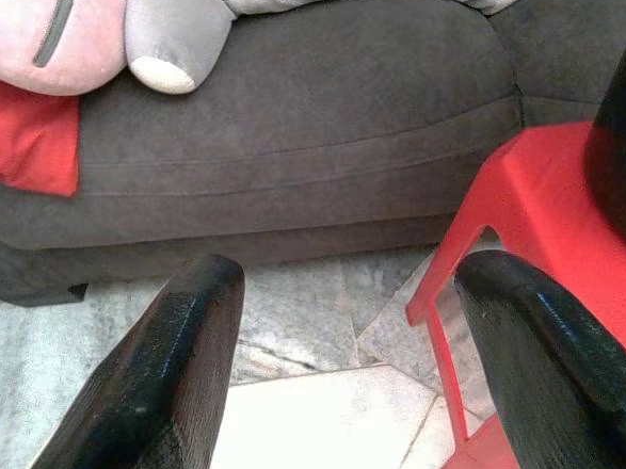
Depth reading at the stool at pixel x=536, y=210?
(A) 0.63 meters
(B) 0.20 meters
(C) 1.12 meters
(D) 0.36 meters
(D) 0.36 meters
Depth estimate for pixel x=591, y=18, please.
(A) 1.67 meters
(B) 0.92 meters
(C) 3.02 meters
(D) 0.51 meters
(D) 0.51 meters
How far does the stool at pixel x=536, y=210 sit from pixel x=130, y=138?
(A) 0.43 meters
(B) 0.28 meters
(A) 0.43 meters
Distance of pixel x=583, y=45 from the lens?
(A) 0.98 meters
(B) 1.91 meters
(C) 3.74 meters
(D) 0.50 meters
(D) 0.50 meters
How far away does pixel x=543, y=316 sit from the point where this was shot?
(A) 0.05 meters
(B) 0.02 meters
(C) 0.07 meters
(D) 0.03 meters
(C) 0.07 meters
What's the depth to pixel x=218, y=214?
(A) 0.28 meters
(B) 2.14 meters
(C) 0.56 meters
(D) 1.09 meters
(C) 0.56 meters
